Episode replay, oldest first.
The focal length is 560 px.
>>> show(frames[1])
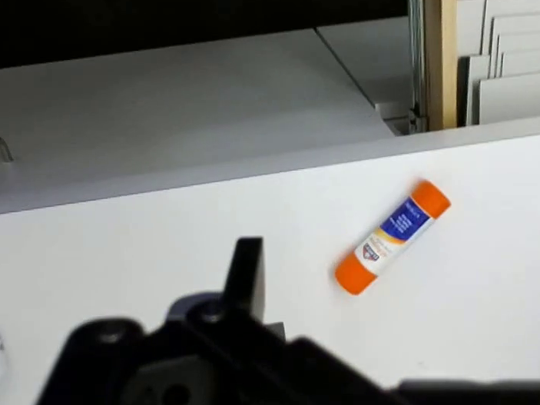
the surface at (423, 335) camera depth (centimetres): 47
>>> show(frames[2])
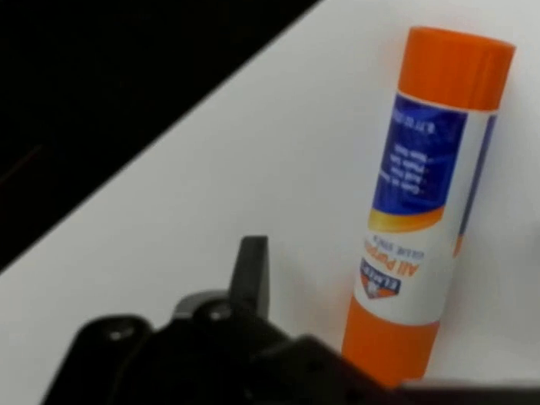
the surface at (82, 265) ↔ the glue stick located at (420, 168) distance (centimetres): 11
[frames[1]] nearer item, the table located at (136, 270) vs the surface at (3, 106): table located at (136, 270)
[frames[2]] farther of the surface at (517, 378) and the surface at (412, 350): surface at (517, 378)
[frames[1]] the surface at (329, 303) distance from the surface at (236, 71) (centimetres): 50
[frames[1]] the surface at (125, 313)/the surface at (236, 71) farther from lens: surface at (236, 71)
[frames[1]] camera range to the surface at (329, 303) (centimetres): 45
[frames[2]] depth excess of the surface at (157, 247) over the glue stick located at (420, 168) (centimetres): 5
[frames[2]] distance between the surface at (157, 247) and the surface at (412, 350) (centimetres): 8
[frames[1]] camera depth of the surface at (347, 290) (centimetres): 43
